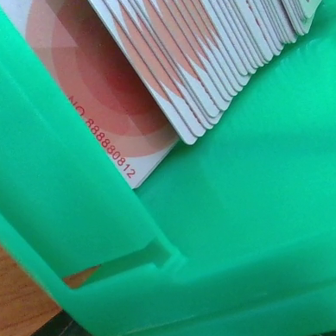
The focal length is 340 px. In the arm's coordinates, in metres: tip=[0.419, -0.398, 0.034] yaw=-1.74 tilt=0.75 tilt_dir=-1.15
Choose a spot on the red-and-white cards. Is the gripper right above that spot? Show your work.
Red-and-white cards: at (168, 59)
Where the gripper would land: (186, 313)
Error right in the picture ≈ 0.000 m
Error up in the picture ≈ 0.072 m
Picture right, in the arm's axes = (cos(yaw), sin(yaw)) = (cos(-1.74), sin(-1.74)) = (-0.168, -0.986)
Picture up, in the arm's axes = (-sin(yaw), cos(yaw)) = (0.986, -0.168)
Move = error right × picture right + error up × picture up = 0.000 × (-0.168, -0.986) + 0.072 × (0.986, -0.168) = (0.071, -0.012) m
New position = tip + move = (0.419, -0.398) + (0.071, -0.012) = (0.490, -0.410) m
Length of the move = √(0.071² + (-0.012)²) = 0.072 m
Lined up (within 0.02 m)? 0.072 ≥ 0.02, so no
